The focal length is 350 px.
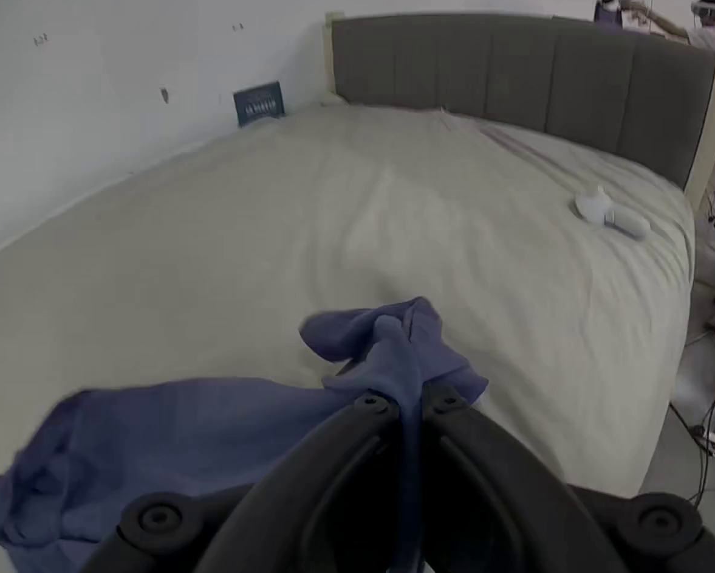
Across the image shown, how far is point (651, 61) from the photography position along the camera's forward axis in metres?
0.373

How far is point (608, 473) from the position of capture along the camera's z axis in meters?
0.222

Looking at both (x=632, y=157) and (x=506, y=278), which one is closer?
(x=506, y=278)

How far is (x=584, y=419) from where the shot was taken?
0.860 ft

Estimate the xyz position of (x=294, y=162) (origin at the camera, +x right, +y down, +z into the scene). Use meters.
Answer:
(-0.139, -0.256, 0.693)

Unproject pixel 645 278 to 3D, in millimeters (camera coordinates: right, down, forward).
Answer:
(391, 4, 362)

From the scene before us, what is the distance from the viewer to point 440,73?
0.748 m

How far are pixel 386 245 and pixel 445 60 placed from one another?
59.4 cm

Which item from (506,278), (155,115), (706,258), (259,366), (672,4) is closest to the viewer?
(259,366)

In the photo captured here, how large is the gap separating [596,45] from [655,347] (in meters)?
0.572

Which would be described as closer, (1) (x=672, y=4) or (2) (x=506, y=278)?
(2) (x=506, y=278)

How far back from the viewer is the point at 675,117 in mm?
393

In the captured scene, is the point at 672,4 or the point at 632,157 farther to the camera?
the point at 672,4

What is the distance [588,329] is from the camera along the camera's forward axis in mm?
327

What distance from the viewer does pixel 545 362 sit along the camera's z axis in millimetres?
310

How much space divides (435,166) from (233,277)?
0.415m

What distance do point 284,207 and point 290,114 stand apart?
654 millimetres

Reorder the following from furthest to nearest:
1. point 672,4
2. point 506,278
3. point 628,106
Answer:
point 672,4 → point 628,106 → point 506,278

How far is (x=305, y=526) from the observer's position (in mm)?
54

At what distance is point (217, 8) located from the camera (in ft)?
2.531

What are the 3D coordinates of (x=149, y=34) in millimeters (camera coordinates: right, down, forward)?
(-635, -669, 696)

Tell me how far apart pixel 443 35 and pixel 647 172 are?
589 millimetres

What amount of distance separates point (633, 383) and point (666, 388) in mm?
60
